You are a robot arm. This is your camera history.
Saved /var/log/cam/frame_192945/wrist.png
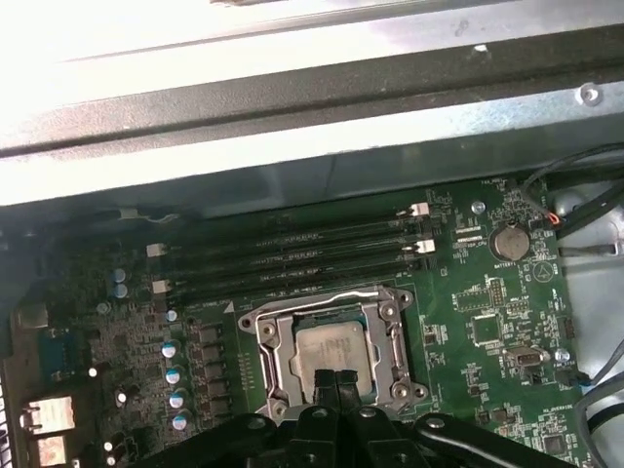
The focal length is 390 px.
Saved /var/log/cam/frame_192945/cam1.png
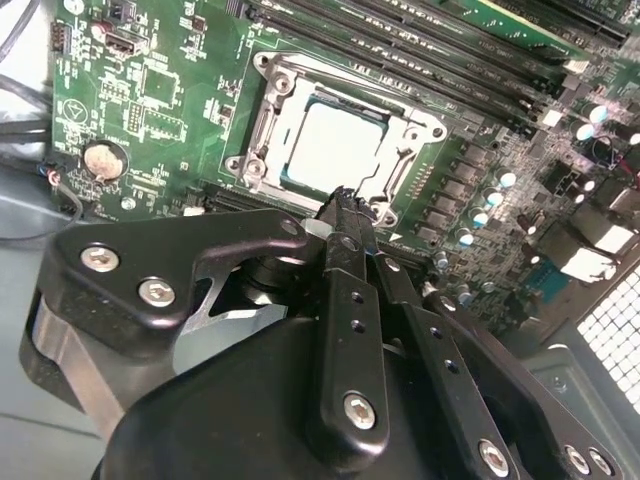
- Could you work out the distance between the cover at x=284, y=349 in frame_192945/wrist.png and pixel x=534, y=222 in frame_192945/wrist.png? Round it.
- Straight line: 16 cm.
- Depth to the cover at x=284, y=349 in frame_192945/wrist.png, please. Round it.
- The camera is 22 cm from the cover at x=284, y=349 in frame_192945/wrist.png.
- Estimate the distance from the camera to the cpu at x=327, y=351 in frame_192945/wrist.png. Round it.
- The cpu at x=327, y=351 in frame_192945/wrist.png sits about 22 cm away.
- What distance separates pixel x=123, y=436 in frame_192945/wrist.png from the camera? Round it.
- Roughly 22 cm.
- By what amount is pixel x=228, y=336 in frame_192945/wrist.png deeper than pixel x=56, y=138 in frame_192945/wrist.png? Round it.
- Depth difference is 15 cm.
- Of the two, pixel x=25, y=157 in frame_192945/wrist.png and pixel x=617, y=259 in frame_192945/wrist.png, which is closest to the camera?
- It looks like pixel x=25, y=157 in frame_192945/wrist.png is nearer.
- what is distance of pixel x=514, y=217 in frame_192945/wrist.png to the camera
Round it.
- Roughly 23 cm from the viewpoint.
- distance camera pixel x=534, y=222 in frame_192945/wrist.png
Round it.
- Maybe 23 cm.
